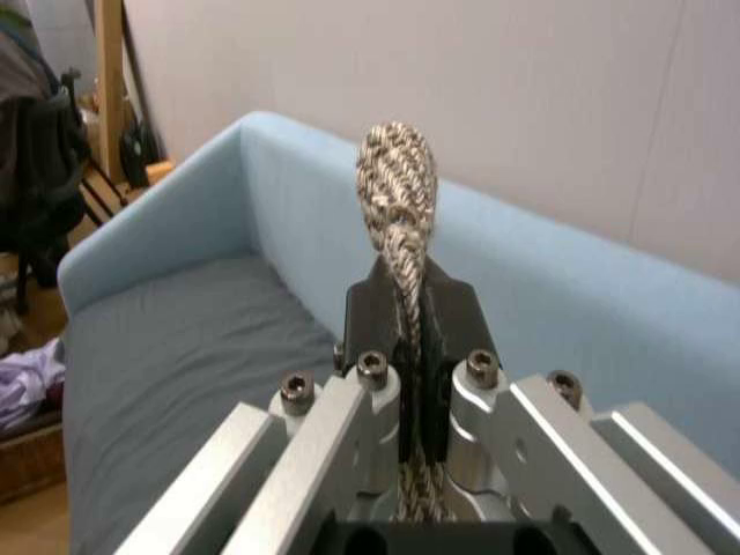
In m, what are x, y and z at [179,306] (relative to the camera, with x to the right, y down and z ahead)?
(-0.543, 0.067, 1.096)

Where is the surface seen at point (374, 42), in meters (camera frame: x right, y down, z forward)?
(0.020, -0.410, 0.876)

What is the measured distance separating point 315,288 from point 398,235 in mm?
969

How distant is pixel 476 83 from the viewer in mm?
684

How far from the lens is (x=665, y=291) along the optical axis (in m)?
0.428

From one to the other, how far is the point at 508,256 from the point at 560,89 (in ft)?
0.684

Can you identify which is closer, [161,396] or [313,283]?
[161,396]

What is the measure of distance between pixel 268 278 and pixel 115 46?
2.702 metres

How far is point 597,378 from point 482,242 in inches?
8.36

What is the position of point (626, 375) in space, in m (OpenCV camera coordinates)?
(0.309, 0.088, 0.440)

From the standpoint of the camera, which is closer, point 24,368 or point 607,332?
point 607,332

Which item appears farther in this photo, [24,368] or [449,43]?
[24,368]

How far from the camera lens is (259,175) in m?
1.260

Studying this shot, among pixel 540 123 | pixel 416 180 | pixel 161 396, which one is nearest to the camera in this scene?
pixel 416 180

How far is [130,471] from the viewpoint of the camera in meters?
0.669

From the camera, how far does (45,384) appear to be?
1.144 meters

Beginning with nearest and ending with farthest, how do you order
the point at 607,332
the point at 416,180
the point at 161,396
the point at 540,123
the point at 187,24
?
the point at 416,180 → the point at 607,332 → the point at 540,123 → the point at 161,396 → the point at 187,24

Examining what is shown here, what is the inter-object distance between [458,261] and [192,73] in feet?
6.431

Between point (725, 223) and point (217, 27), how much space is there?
1.742 meters

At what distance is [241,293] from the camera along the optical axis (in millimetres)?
1160

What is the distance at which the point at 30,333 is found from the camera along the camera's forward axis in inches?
69.98

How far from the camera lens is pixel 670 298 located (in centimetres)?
42.1

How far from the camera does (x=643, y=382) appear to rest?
425mm
